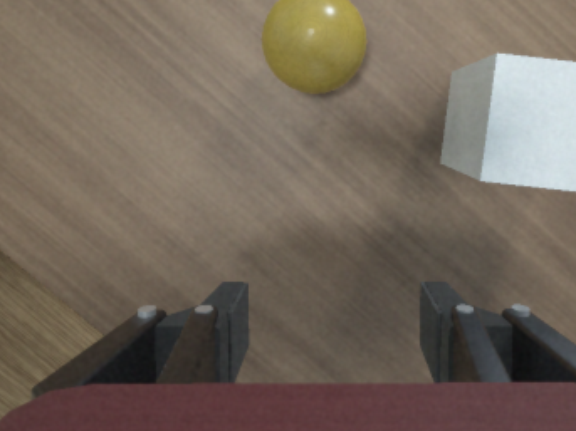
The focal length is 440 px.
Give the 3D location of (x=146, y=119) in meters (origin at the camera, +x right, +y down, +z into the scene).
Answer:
(-0.064, -0.045, 0.210)

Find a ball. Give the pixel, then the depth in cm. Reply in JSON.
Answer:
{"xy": [313, 39], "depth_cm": 15.3}

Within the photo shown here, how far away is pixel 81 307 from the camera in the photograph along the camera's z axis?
0.766ft

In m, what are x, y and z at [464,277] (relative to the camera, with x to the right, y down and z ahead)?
(0.084, 0.029, 0.209)

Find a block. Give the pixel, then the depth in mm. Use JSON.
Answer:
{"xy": [541, 123], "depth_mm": 135}

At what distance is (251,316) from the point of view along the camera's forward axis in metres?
0.225

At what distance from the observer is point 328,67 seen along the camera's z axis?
0.159 metres

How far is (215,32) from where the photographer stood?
7.76 inches

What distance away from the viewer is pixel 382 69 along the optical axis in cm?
19.2

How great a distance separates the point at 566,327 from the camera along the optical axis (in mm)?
208

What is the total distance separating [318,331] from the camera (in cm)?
22.3

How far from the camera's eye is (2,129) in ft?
0.718
